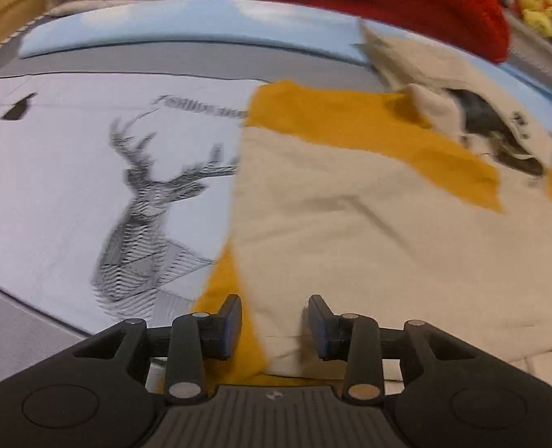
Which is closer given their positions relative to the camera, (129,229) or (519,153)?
(129,229)

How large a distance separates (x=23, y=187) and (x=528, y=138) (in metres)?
0.602

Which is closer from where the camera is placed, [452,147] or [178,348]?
[178,348]

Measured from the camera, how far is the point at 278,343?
16.8cm

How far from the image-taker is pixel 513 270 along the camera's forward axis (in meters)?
0.204

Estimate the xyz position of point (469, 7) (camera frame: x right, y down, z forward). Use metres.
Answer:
(0.370, -0.419, 0.385)

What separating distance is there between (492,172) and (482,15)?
1.374 ft

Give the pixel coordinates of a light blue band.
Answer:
[187, 24]

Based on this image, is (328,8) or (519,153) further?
(328,8)

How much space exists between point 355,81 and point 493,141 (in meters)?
0.210

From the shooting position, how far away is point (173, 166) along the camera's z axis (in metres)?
0.267

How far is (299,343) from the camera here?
6.62 inches

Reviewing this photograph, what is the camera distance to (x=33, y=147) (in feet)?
0.875

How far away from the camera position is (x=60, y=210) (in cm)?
22.8

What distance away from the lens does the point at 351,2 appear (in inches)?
18.50

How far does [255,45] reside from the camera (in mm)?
422

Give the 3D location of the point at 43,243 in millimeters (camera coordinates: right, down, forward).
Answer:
(-202, 16, 209)

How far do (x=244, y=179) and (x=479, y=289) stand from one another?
0.664 feet
